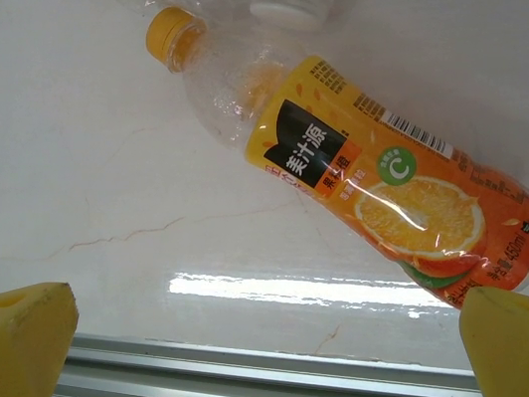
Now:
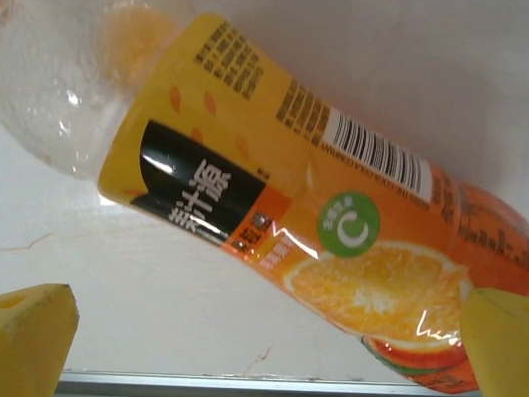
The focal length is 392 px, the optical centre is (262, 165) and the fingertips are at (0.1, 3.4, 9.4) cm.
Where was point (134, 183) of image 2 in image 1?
[270, 137]
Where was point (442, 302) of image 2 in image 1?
[460, 219]
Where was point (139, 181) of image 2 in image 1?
[273, 136]
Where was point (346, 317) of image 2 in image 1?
[396, 235]
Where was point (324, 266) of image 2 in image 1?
[381, 192]
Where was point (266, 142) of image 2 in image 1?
[347, 116]
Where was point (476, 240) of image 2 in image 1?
[483, 184]
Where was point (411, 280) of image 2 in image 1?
[437, 202]
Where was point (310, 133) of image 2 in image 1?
[373, 115]
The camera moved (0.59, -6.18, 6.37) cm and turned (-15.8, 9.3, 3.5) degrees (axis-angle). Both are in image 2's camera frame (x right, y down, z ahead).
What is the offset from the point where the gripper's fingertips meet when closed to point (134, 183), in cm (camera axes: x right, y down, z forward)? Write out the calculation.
In image 1: (270, 137)
Lens distortion: small
With the camera's turn undone = (270, 137) rotated by (15.8, -9.3, -3.5) degrees = (199, 24)
Shift in y = 24 - 183 = -159 px
Pixels from centre = 24 - 165 = -141 px
Depth = (focal length · move down - pixels from centre · move ahead) / shift = (392 · (-6.18) - (-141) · 6.37) / (-159) = (-2422.56 - (-898.17)) / (-159) = -1524.39 / (-159) = 9.6 cm
Right of the camera = (x - centre x) · depth / focal length = (134 - 262) · 9.6 / 392 = -3.1 cm
Down from the camera = (y - centre y) · depth / focal length = (183 - 165) · 9.6 / 392 = 0.4 cm
From the fingertips = (right, down, depth) - fingertips = (-3.1, 0.4, 9.6) - (0.1, 3.4, 9.4) = (-3.2, -3.0, 0.2) cm
Would the fingertips close on that exact spot? no
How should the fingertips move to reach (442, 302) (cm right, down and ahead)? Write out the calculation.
In image 1: (460, 219)
Lens distortion: small
With the camera's turn undone = (460, 219) rotated by (15.8, -9.3, -3.5) degrees = (385, 100)
Shift in y = 100 - 302 = -202 px
Pixels from centre = 100 - 165 = -65 px
Depth = (focal length · move down - pixels from centre · move ahead) / shift = (392 · (-6.18) - (-65) · 6.37) / (-202) = (-2422.56 - (-414.05)) / (-202) = -2008.51 / (-202) = 9.9 cm
Right of the camera = (x - centre x) · depth / focal length = (442 - 262) · 9.9 / 392 = 4.5 cm
Down from the camera = (y - centre y) · depth / focal length = (302 - 165) · 9.9 / 392 = 3.5 cm
From the fingertips = (right, down, depth) - fingertips = (4.5, 3.5, 9.9) - (0.1, 3.4, 9.4) = (4.4, 0.1, 0.5) cm
Would the fingertips close on that exact spot? maybe
